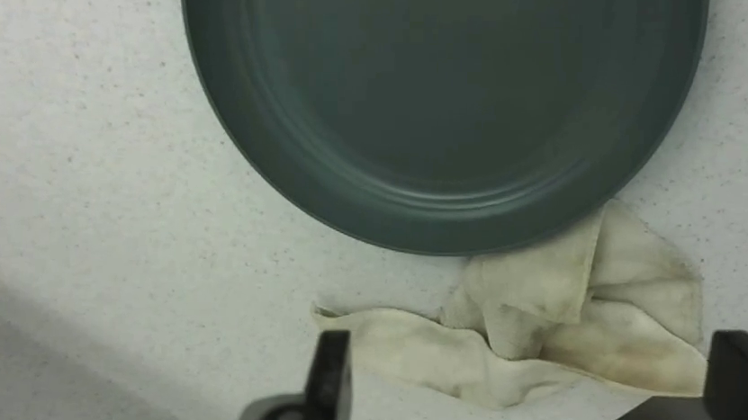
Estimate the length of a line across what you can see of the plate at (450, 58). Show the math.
True span ≈ 24.5 cm
Opposite edges: (208, 99), (685, 99)
Apparent span = 685 - 208 = 477 px
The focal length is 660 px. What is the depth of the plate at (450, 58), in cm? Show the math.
Distance from the camera = focal length * true span / apparent span = 660 * 24.5 / 477 = 33.9 cm
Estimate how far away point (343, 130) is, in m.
0.38
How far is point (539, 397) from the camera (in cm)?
47.1
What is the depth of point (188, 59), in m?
0.39
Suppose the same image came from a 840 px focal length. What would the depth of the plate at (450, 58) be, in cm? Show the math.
Distance from the camera = focal length * true span / apparent span = 840 * 24.5 / 477 = 43.1 cm
